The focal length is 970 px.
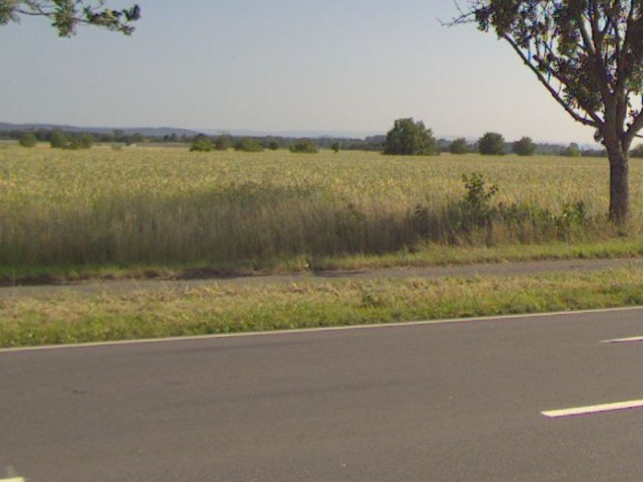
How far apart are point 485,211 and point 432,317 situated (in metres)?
11.7

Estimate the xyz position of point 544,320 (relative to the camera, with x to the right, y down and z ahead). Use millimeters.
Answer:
(2212, 770, 9494)

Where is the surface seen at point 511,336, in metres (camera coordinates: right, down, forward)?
(1.67, 0.81, 8.47)

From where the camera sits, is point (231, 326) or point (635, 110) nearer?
point (231, 326)

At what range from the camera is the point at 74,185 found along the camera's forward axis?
2311 centimetres

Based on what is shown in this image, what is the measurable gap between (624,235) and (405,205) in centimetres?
479

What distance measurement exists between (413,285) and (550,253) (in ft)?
24.1

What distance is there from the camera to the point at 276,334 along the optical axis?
880cm

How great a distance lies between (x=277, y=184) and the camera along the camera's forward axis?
2378 centimetres

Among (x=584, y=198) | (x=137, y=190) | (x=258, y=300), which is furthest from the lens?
(x=584, y=198)

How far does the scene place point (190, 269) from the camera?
54.1ft

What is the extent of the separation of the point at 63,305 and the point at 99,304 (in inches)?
16.0

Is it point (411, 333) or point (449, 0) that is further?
point (449, 0)

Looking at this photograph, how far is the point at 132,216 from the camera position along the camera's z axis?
18716 mm

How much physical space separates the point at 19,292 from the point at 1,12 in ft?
14.1

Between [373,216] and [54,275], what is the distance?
7.00m

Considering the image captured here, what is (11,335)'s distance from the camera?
940 cm

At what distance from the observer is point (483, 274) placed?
44.9 feet

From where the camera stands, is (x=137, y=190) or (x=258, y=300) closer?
(x=258, y=300)

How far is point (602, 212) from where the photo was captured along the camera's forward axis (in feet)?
71.2

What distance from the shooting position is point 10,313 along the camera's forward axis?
10.5 metres

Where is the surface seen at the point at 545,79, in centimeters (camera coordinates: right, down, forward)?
(508, -352, 2149)

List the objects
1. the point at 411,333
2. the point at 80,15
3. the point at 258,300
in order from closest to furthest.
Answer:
the point at 411,333 → the point at 258,300 → the point at 80,15
